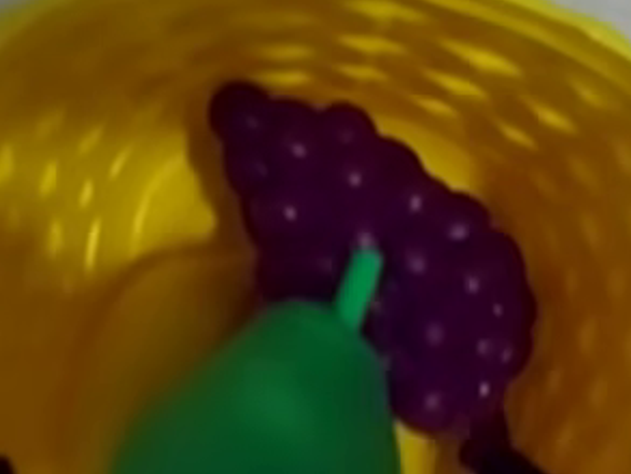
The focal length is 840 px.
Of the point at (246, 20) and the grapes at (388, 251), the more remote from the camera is the grapes at (388, 251).
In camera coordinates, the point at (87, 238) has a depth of 0.244 metres.
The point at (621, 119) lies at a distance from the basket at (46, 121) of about 0.144 metres.
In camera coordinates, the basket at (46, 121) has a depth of 0.204 metres.
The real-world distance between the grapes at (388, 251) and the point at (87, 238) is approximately 0.089 metres.
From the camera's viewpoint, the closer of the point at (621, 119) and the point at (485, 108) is the point at (621, 119).
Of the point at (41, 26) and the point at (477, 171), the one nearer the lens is the point at (41, 26).
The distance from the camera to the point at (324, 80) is 0.231 metres.
